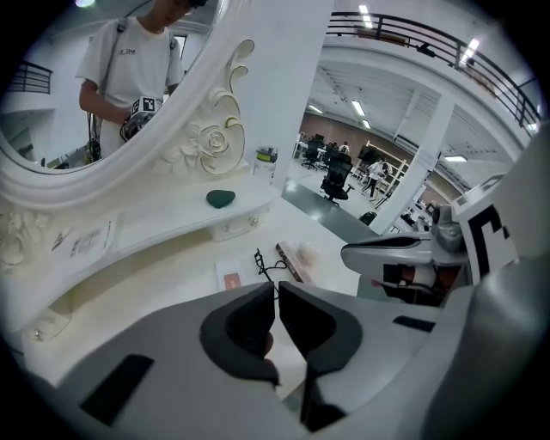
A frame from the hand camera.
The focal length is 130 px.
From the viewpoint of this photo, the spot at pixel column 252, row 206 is 260 millimeters away.
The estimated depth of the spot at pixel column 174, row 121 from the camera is 154 millimeters.
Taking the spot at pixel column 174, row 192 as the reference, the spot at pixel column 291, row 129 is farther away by 212 millimeters.
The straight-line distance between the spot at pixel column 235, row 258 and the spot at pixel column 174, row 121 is 283 millimeters.
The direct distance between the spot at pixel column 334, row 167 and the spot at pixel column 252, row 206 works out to 2779 millimeters.
